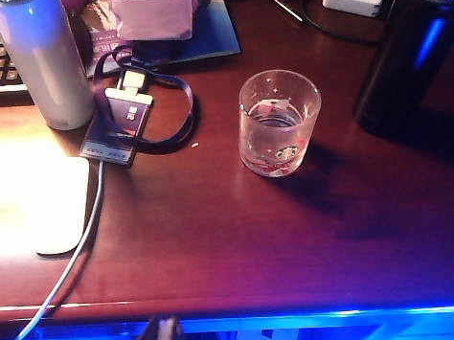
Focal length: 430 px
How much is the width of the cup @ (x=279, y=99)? 2.8 in.
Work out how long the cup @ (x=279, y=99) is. 4.5 in.
